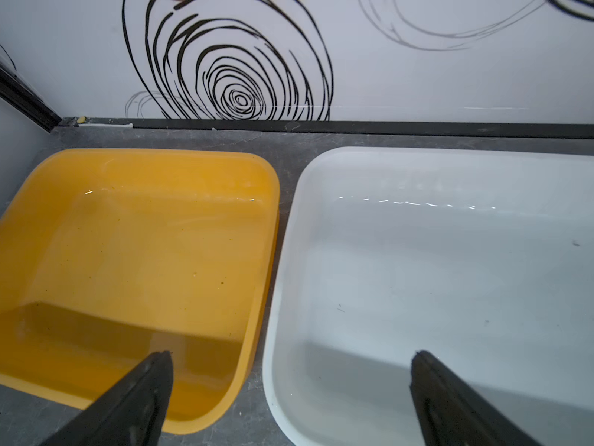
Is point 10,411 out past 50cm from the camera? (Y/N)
N
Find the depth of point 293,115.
around 41.2cm
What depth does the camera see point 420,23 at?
around 28.0cm
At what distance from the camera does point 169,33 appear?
around 33.6cm
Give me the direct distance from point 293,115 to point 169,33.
around 20.1cm
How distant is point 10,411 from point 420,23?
around 62.6cm
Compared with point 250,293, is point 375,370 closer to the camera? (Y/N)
Y
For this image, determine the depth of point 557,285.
around 24.9cm
